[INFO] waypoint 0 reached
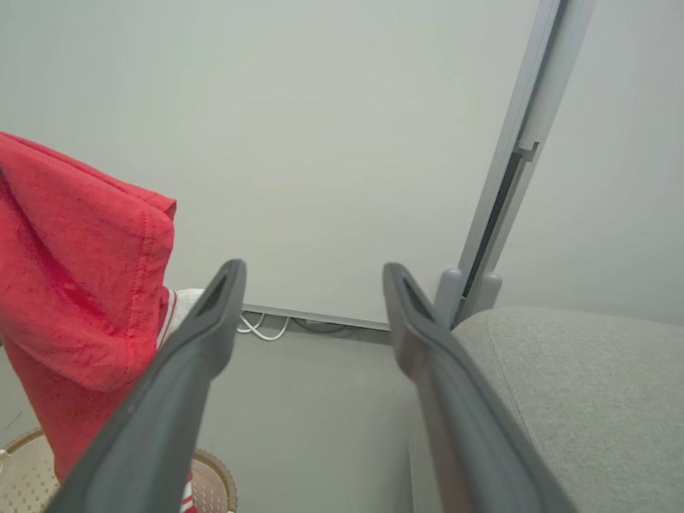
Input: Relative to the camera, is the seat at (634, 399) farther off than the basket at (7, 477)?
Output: no
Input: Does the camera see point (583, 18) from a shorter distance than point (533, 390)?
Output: no
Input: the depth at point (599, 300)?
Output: approx. 73.0cm
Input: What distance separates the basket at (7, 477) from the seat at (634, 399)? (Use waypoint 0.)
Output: approx. 65.5cm
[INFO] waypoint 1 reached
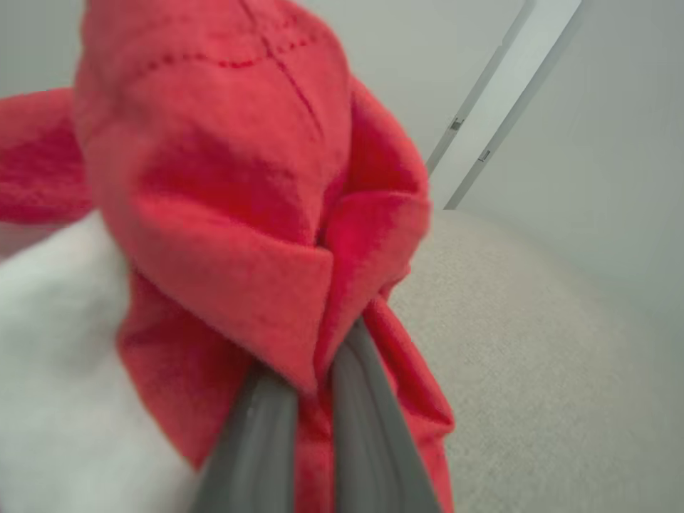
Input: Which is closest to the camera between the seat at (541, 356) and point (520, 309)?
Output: the seat at (541, 356)
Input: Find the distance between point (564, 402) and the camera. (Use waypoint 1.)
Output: approx. 30.5cm
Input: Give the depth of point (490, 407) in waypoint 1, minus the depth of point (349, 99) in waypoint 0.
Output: -31.5cm
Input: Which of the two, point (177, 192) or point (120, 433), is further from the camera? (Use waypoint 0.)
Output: point (177, 192)
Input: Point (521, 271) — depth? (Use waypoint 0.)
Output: approx. 70.9cm
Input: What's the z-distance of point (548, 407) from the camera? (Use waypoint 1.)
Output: approx. 29.0cm
